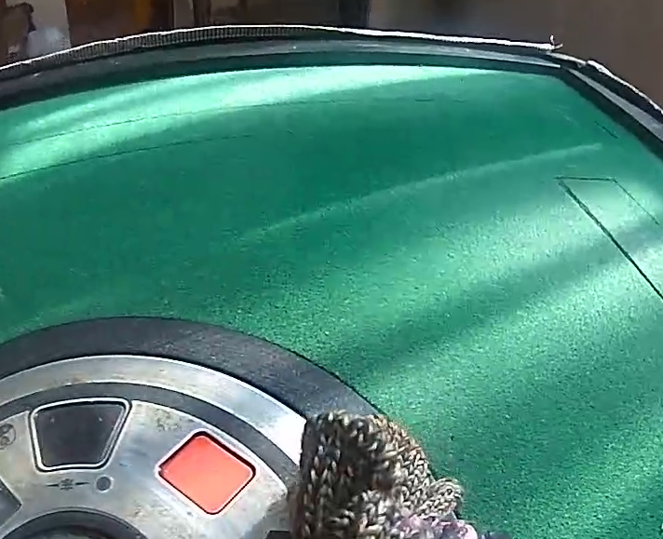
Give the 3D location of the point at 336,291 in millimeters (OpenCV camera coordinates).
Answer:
(2, 9, 225)

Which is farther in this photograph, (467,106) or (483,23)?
(483,23)

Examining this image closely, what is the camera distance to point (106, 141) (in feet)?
1.071

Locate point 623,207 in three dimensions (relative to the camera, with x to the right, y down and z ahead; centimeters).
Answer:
(16.6, -4.3, 30.4)

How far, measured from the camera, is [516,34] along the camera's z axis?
1.549 meters

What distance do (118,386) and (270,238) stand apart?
9.6 cm

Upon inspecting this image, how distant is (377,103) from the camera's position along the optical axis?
1.249 feet

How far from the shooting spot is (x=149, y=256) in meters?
0.238

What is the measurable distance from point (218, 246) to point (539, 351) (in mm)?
138

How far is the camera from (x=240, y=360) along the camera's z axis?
193 millimetres

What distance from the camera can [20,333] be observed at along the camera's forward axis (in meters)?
0.200

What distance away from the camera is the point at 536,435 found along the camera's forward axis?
0.174 m

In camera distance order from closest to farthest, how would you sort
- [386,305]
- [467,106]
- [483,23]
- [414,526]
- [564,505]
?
1. [414,526]
2. [564,505]
3. [386,305]
4. [467,106]
5. [483,23]

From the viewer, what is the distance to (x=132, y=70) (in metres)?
0.411

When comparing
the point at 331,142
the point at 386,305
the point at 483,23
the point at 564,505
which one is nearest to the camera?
the point at 564,505

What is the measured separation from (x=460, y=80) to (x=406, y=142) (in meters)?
0.142

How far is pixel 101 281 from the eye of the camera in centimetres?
22.5

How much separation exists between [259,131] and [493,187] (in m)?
0.138

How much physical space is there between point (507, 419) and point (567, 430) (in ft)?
0.072

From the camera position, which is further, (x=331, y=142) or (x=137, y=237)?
(x=331, y=142)

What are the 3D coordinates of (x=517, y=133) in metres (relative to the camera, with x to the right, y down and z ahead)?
(0.120, -0.095, 0.366)

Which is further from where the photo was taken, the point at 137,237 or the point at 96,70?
the point at 96,70

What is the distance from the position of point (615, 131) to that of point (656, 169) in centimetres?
5.8
